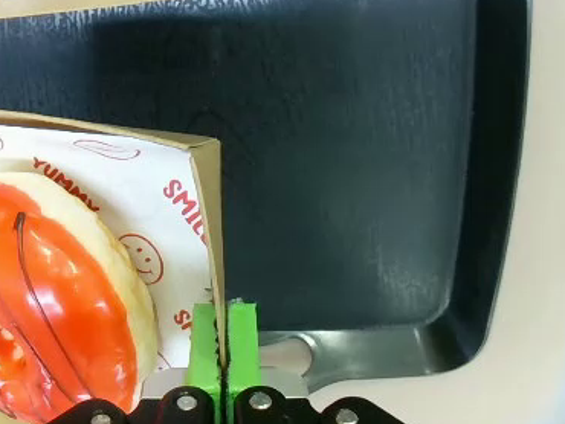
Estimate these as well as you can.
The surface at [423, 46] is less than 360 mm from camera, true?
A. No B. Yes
B
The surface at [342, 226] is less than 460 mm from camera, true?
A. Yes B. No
A
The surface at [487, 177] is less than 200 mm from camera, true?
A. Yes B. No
B
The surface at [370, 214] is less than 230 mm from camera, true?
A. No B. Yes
A
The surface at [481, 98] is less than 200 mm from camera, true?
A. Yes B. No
B
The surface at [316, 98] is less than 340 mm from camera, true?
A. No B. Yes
B
